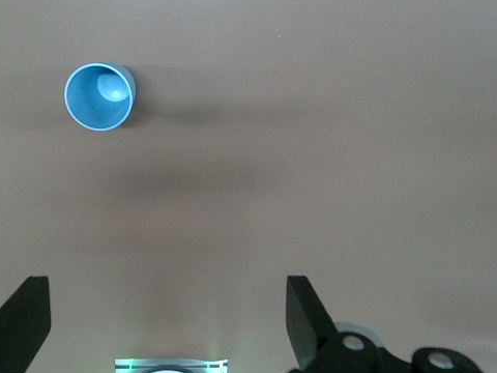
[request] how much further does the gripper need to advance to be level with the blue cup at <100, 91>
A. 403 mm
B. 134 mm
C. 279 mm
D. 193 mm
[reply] A
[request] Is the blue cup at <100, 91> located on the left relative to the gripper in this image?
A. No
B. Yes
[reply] B
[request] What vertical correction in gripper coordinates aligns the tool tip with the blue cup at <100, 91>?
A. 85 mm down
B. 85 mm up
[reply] B
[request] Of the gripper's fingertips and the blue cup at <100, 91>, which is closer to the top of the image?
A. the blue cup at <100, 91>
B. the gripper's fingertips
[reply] A
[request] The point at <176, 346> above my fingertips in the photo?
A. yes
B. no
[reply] B
